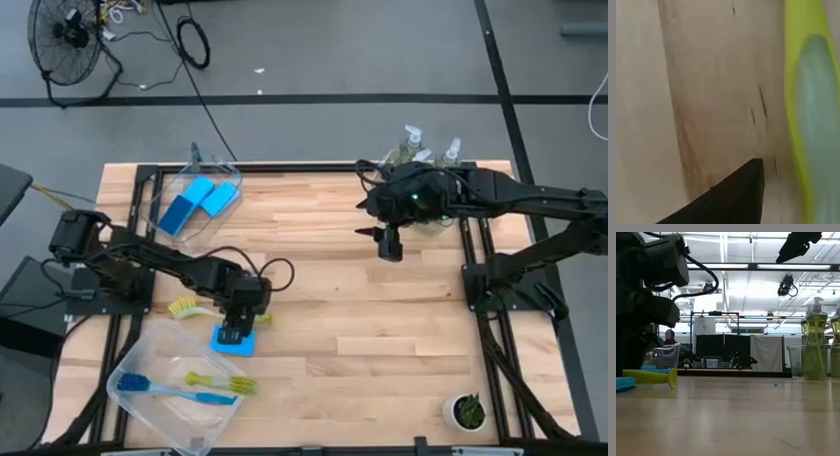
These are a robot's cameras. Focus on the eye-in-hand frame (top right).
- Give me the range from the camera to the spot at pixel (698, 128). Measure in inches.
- 4.2in, roughly.
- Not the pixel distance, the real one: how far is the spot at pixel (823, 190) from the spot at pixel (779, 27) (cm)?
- About 5.7cm.
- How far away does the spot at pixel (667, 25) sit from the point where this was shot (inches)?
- Somewhere near 4.0in.
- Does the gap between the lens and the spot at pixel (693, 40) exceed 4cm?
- Yep
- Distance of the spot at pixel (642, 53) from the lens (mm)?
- I'd estimate 105mm.
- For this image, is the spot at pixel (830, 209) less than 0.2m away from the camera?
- Yep
